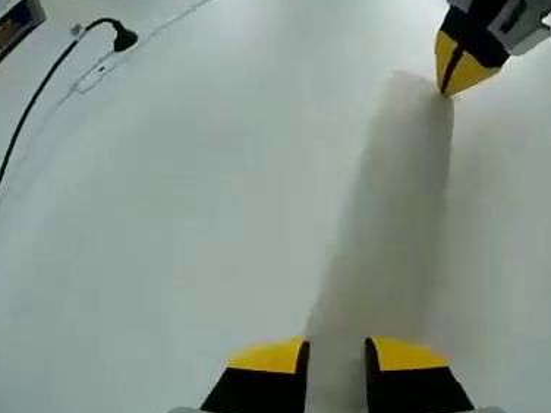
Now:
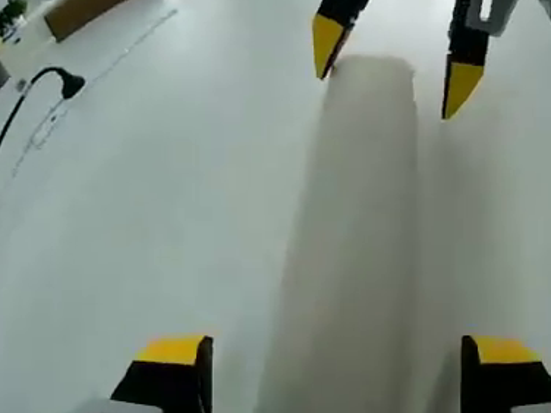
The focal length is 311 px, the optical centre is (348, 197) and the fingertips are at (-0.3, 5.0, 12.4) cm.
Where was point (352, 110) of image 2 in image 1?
[398, 125]
